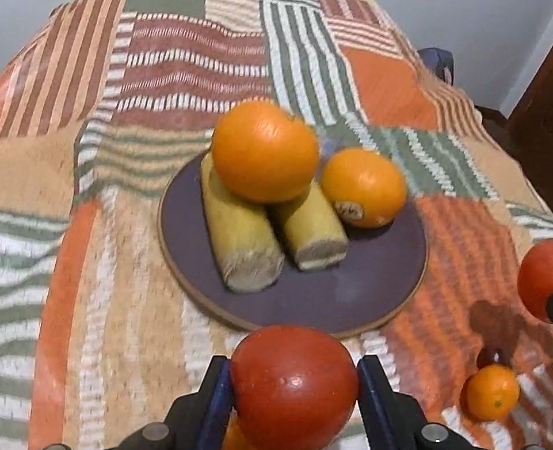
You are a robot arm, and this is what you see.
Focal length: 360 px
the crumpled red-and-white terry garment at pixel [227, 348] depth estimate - not visible
